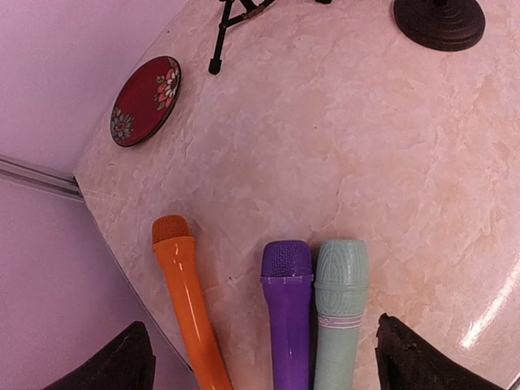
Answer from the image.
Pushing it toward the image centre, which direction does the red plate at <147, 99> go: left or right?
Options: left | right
right
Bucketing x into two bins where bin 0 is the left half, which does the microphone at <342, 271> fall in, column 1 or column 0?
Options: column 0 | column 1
column 1
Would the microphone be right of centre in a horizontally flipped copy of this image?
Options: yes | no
no
